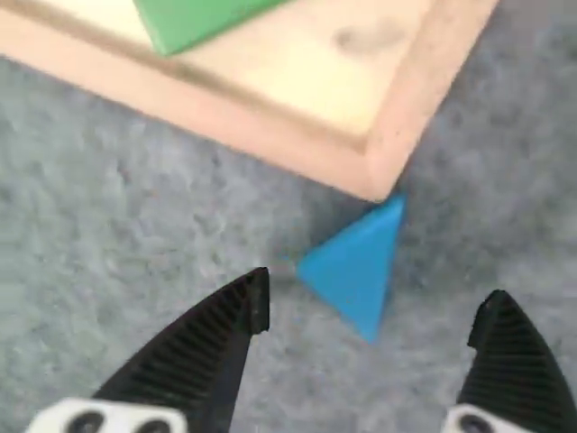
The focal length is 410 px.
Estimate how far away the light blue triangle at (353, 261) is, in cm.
12.0
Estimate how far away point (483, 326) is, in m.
0.102
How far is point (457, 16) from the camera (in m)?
0.089
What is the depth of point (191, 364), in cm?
8.9
